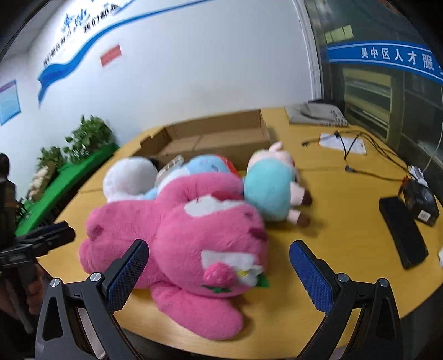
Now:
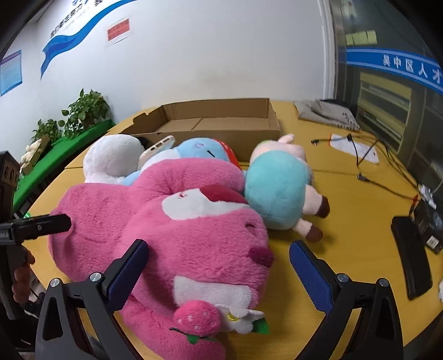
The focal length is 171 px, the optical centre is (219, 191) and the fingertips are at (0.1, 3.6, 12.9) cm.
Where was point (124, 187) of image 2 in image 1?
[149, 201]
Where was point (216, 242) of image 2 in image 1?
[225, 226]
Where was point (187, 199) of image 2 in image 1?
[202, 203]
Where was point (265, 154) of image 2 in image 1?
[257, 163]
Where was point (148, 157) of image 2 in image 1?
[164, 176]
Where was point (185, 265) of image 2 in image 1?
[207, 243]
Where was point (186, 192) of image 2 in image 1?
[200, 198]
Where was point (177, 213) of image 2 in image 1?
[196, 212]
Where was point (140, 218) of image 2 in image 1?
[169, 220]
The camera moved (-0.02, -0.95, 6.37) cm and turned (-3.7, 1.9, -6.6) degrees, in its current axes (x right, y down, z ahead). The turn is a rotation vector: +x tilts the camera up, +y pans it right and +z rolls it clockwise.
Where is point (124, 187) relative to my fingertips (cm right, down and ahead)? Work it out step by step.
Match in image 1: (149, 201)
Lens distortion: too large to triangulate
Estimated depth ≈ 18.7 cm
Right of the camera ≈ -11.7 cm
Down from the camera ≈ -0.4 cm
Offset = (right, down, depth) − fingertips = (-11.7, -0.4, 18.7) − (0.1, 3.6, 12.9) = (-11.8, -4.0, 5.8) cm
Between the fingers? no
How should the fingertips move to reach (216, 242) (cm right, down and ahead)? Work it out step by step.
Match in image 1: (225, 226)
Lens distortion: small
Without the rotation = (225, 226) rotated by (3.7, -1.9, 6.6) degrees = (216, 215)
Shift in y = 215 − 242 = -27 px
Pixels from centre = 215 − 191 = 24 px
Depth = (focal length × move down − pixels from centre × move ahead) / shift = (171 × (-0.95) − 24 × 6.37) / (-27) = (-162.45 − 152.88) / (-27) = -315.33 / (-27) = 11.7 cm
Right of the camera = (x − centre x) × depth / focal length = (216 − 219) × 11.7 / 171 = -0.2 cm
Down from the camera = (y − centre y) × depth / focal length = (242 − 191) × 11.7 / 171 = 3.5 cm
Offset = (right, down, depth) − fingertips = (-0.2, 3.5, 11.7) − (0.1, 3.6, 12.9) = (-0.3, -0.1, -1.2) cm
Between the fingers? yes
